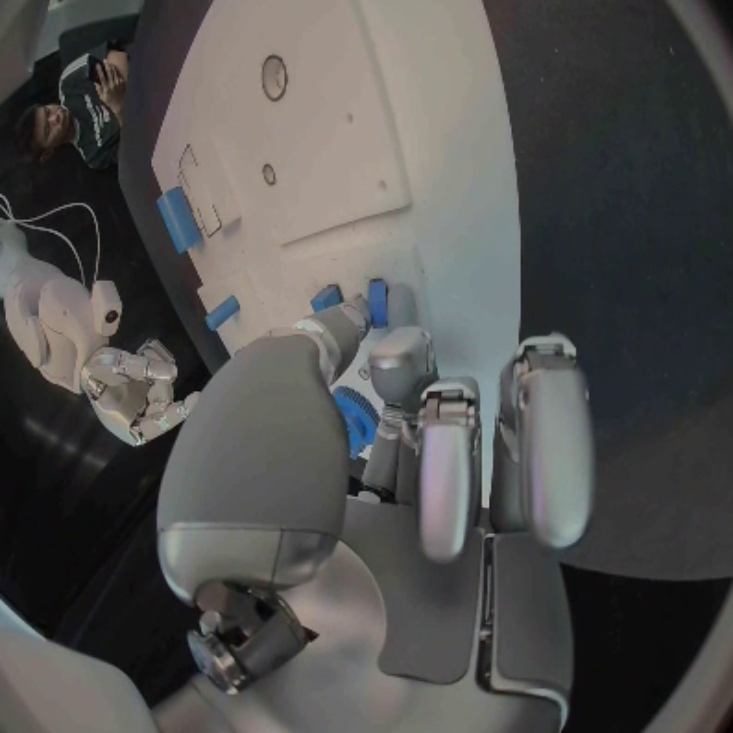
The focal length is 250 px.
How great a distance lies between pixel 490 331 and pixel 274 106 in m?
0.16

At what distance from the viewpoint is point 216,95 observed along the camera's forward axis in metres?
0.12

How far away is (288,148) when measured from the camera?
0.12m

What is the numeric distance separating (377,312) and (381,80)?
0.09 metres

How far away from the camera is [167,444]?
90.4cm

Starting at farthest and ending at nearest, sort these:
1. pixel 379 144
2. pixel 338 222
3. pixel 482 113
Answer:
pixel 338 222 > pixel 379 144 > pixel 482 113

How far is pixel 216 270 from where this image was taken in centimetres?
25.9

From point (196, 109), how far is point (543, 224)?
0.834ft

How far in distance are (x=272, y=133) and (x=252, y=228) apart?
78 mm

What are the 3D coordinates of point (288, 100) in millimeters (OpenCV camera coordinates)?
(-40, -116, 102)

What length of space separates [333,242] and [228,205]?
4.25 inches

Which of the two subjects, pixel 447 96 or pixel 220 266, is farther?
pixel 220 266

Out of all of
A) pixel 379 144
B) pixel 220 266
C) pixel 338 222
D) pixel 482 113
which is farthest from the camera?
pixel 220 266

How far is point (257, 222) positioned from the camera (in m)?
0.18

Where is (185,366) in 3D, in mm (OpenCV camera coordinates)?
(-787, 5, 921)

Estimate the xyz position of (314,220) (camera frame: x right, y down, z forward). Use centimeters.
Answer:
(-3.1, -7.1, 14.1)

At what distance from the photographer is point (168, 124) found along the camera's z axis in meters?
0.16

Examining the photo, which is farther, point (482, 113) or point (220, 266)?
point (220, 266)

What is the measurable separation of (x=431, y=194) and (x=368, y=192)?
3.2cm

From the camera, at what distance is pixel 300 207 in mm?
142

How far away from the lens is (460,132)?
0.259 ft

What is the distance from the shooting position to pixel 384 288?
139 millimetres

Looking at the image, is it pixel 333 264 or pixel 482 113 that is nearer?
pixel 482 113
